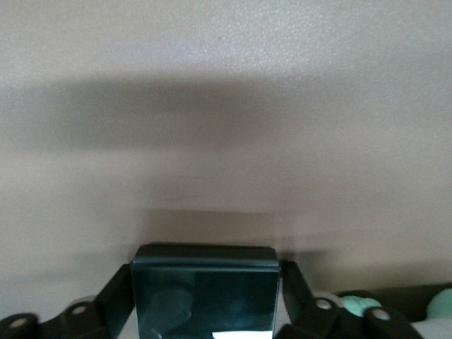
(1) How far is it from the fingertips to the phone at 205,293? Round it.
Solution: 3 centimeters
